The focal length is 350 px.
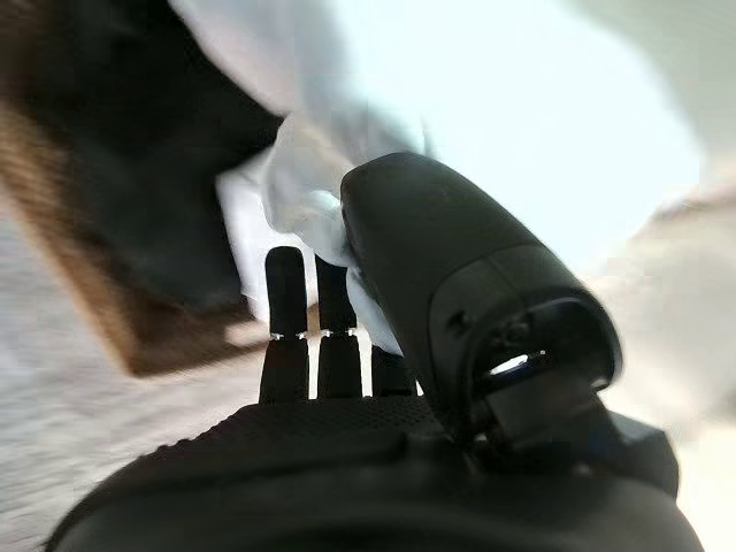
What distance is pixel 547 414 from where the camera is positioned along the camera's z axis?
0.045 meters

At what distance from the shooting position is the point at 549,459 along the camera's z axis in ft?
0.144

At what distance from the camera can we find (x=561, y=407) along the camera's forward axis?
45 mm

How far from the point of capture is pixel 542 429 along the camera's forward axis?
0.145ft

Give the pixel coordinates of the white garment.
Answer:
(293,184)
